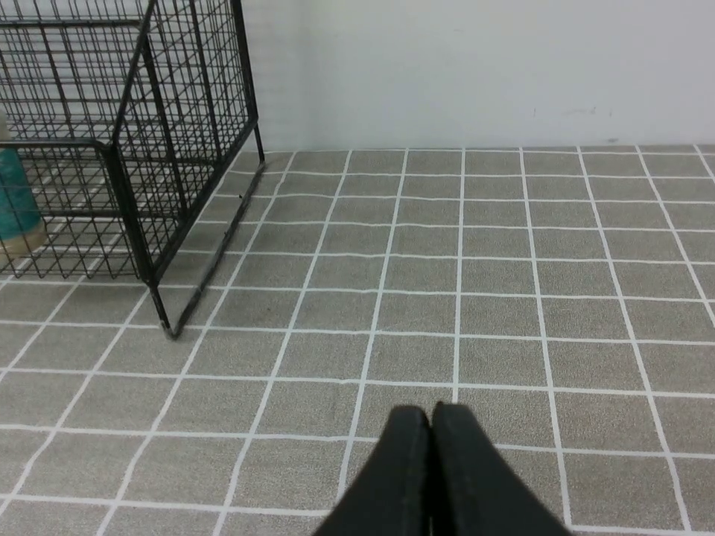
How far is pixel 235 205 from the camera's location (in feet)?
1.731

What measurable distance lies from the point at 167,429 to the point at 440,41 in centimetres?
36.2

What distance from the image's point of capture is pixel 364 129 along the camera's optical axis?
59.0cm

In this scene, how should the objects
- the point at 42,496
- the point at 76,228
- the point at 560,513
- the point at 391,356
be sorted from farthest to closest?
1. the point at 76,228
2. the point at 391,356
3. the point at 42,496
4. the point at 560,513

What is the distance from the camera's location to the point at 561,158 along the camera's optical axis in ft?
1.848

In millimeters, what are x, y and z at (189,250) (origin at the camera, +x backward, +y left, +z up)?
(-478, 115, 12)

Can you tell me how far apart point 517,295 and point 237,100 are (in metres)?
0.284

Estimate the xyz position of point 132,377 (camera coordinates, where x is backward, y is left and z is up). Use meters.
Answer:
(-0.373, 0.120, -0.059)

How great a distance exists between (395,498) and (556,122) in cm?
53.2

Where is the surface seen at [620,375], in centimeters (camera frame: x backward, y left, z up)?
(-34.5, -13.7, -5.6)

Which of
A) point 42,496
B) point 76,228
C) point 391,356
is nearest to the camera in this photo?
point 42,496

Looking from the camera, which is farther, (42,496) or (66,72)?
(66,72)

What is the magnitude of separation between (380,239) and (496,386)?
16.4 centimetres

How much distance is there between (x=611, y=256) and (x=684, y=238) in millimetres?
58

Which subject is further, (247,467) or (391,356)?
(391,356)

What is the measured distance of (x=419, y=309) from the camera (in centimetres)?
40.4

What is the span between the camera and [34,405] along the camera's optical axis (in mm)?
360

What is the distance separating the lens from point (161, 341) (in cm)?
39.7

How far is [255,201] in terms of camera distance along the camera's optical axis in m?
0.534

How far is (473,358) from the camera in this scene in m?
0.364

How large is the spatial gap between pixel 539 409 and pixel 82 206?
37.9cm

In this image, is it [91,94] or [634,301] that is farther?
[91,94]

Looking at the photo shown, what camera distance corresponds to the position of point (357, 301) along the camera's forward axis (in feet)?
1.366
